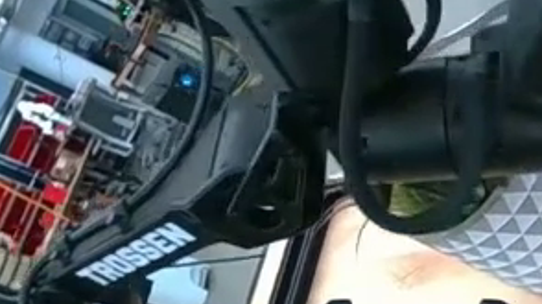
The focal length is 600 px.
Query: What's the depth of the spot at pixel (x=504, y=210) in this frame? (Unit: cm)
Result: Roughly 35.8 cm from the viewpoint.
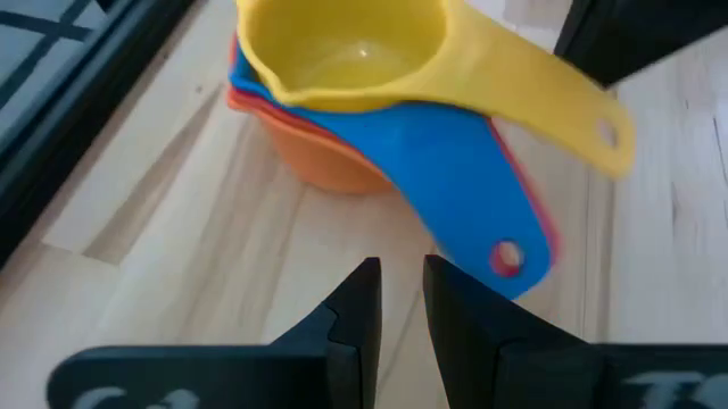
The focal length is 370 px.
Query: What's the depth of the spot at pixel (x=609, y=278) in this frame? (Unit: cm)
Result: Roughly 15.1 cm from the viewpoint.
